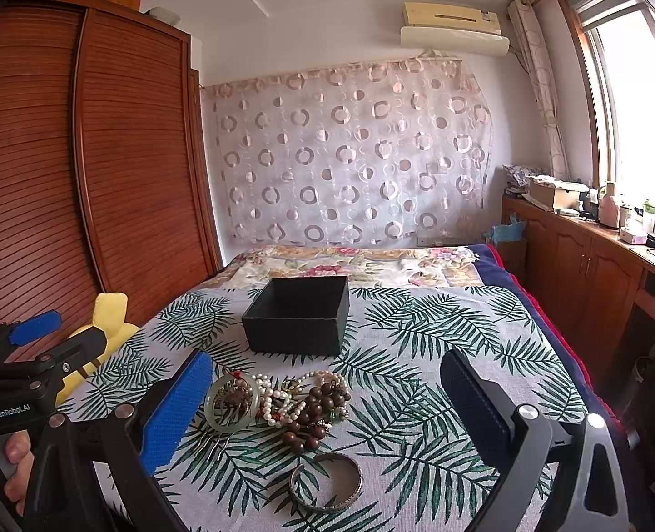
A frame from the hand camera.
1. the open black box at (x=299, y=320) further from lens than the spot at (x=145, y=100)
No.
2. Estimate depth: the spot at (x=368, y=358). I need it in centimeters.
33.4 cm.
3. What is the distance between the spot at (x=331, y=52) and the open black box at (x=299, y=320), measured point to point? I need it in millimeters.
2278 mm.
